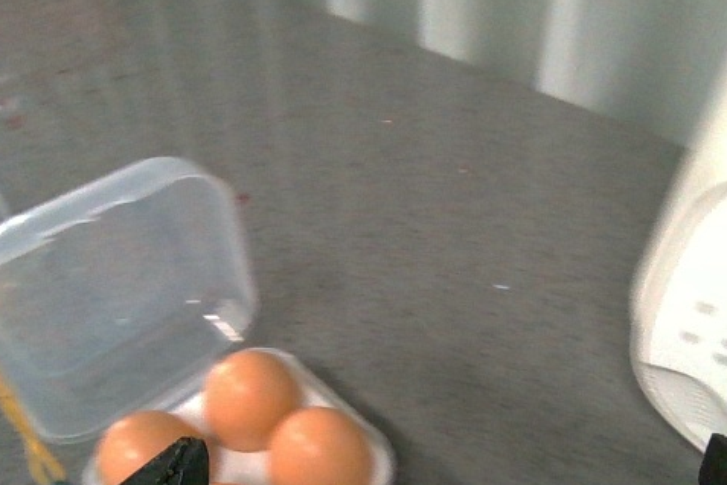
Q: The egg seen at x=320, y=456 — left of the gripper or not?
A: yes
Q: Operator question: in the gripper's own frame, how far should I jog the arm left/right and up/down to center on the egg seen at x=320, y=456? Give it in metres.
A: Move the gripper 0.036 m to the left and 0.091 m down.
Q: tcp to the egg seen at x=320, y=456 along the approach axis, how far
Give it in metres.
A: About 0.097 m, forward only.
